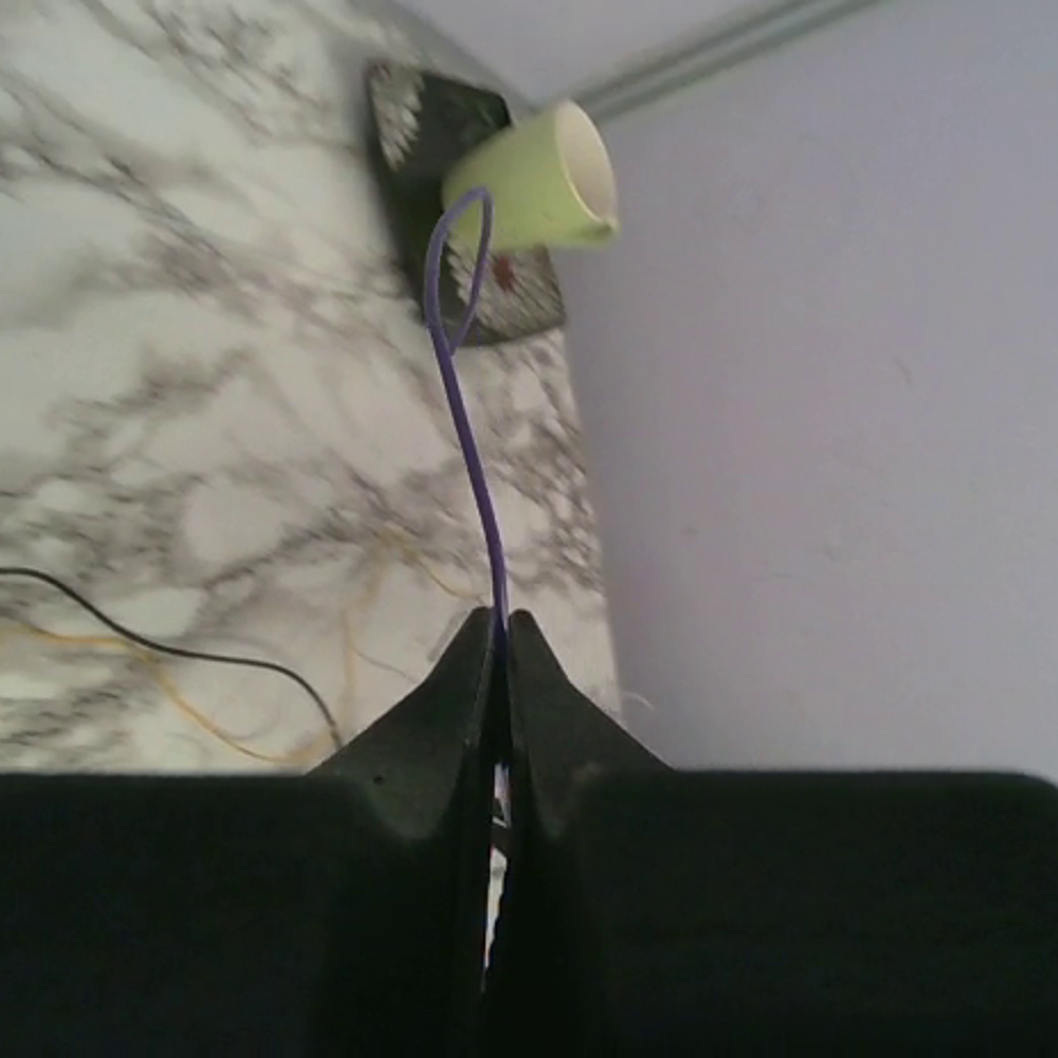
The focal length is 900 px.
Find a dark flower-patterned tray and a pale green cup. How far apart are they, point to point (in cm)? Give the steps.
Dark flower-patterned tray: at (429, 117), depth ≈ 63.5 cm
Pale green cup: at (546, 169), depth ≈ 58.2 cm
Offset in the image plane ≈ 10.0 cm
Depth offset = 63.5 - 58.2 = 5.3 cm
Distance = √(offset in the image plane² + depth offset²) = √(10.0² + 5.3²) = 11.3 cm
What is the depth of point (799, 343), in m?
0.76
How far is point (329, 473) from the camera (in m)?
0.51
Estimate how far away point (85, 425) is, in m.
0.38
